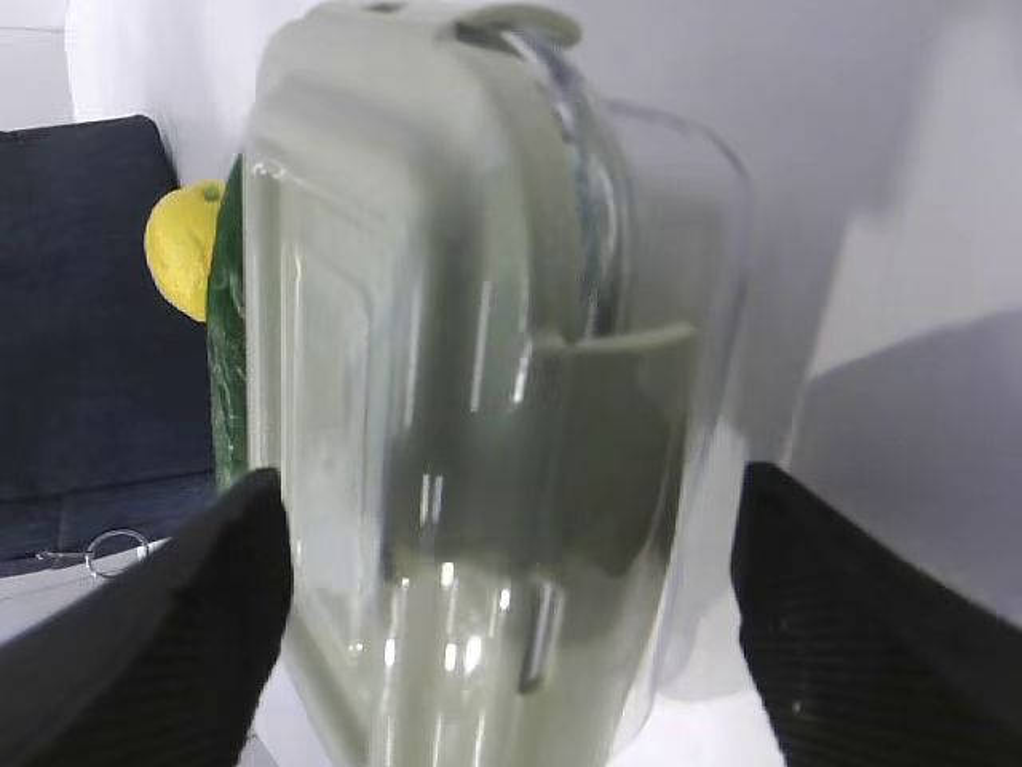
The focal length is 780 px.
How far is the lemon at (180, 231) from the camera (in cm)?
34.4
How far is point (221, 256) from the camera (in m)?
0.263
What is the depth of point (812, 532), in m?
0.095
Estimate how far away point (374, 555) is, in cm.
12.2
